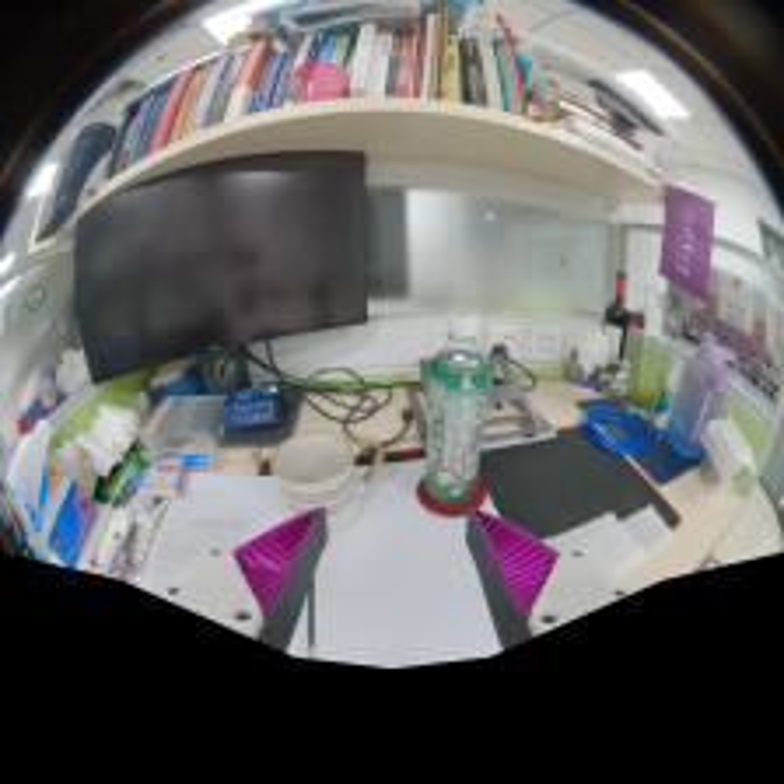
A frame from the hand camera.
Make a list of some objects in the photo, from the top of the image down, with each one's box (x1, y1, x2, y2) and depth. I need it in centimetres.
- black computer monitor: [74, 154, 368, 382]; 39.5 cm
- dark wine bottle: [606, 273, 630, 360]; 56.1 cm
- green plastic bottle: [427, 315, 490, 504]; 26.3 cm
- coiled blue cable: [581, 410, 654, 458]; 41.9 cm
- white ceramic mug: [270, 434, 385, 532]; 35.4 cm
- red round coaster: [416, 480, 486, 518]; 35.0 cm

